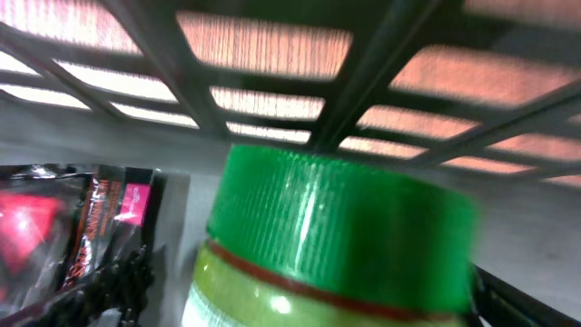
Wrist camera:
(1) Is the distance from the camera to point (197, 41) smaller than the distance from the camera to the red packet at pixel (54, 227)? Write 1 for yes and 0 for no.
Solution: 1
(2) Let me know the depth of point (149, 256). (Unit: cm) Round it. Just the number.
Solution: 11
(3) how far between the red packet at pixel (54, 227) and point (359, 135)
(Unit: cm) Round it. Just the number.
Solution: 11
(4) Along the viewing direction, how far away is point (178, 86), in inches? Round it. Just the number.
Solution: 3
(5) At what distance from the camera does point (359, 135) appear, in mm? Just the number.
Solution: 85
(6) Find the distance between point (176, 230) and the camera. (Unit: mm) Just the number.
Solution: 114
